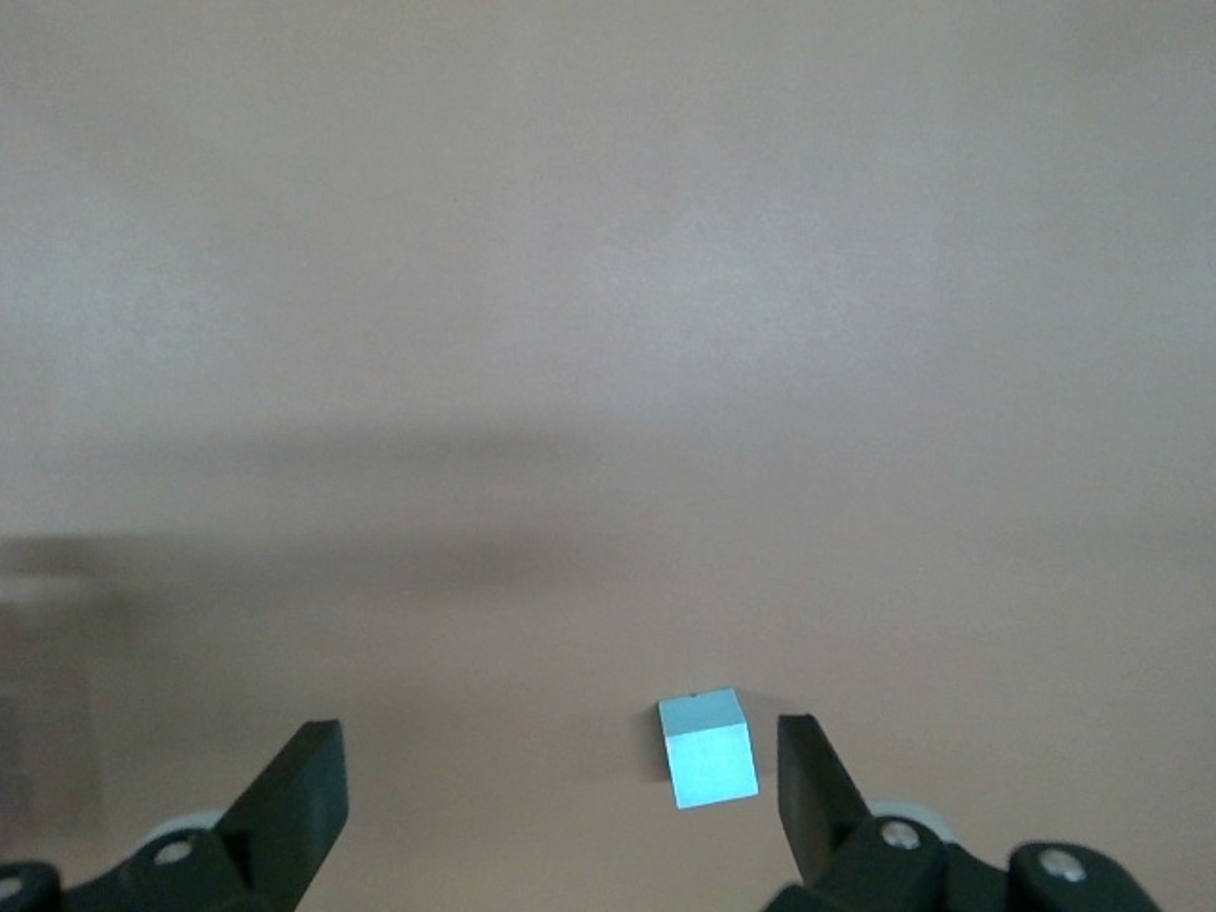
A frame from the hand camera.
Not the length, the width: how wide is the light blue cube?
Approximately 2.4 inches.
